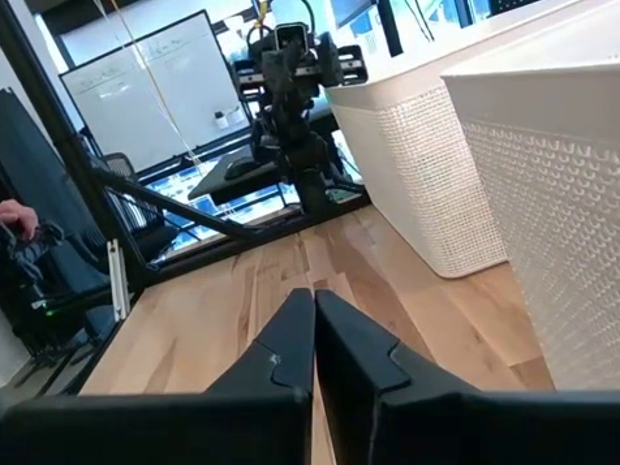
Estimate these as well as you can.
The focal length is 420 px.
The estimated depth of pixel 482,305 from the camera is 0.399 m.
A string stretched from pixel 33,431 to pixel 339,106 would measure 0.586 m.
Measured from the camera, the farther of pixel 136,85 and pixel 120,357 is pixel 136,85.
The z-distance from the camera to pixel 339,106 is 0.584 m.
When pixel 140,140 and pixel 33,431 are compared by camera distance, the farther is pixel 140,140.
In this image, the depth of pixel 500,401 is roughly 0.038 m.
